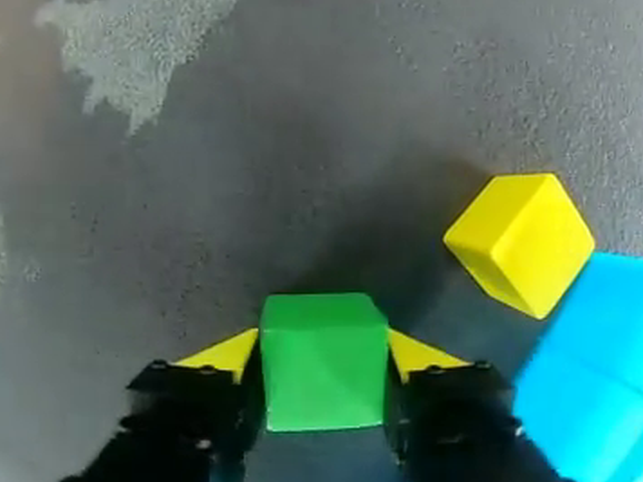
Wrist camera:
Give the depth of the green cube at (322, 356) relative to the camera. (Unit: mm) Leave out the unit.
86
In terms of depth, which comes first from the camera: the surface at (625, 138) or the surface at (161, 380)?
surface at (161, 380)
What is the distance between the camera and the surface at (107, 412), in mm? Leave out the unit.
111
